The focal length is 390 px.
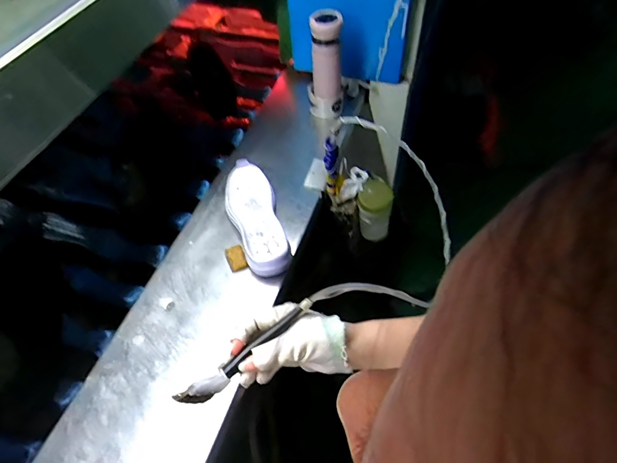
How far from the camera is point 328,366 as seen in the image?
1.352 ft

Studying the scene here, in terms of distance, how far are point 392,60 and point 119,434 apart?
0.987 meters

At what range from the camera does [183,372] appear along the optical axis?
61.9 centimetres

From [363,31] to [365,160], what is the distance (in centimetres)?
34.4

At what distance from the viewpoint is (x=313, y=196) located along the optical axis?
2.692ft

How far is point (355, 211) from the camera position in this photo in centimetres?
87.3

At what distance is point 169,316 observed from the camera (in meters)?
0.679

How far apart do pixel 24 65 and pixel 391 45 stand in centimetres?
77.6

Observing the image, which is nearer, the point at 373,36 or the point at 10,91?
the point at 10,91

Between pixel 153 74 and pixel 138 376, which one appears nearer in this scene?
pixel 138 376

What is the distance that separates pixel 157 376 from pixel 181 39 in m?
1.105

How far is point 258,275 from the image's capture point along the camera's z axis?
70.0cm

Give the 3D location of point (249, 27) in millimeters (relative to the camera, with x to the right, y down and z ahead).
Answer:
(-236, -812, 1557)

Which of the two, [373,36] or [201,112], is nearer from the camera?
[373,36]

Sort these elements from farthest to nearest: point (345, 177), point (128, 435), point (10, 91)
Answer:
point (345, 177) → point (10, 91) → point (128, 435)

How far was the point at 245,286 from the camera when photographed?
28.02 inches

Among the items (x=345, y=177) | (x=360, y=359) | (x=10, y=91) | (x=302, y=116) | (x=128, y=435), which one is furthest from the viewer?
(x=302, y=116)

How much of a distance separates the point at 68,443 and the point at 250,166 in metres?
0.563

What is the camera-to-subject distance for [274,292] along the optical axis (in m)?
0.714

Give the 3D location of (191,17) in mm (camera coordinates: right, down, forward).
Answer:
(-418, -762, 1394)

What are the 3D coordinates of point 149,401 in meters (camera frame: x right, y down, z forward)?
(-0.243, 0.258, 0.597)

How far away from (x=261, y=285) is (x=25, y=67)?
22.18 inches

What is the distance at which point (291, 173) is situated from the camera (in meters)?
0.975
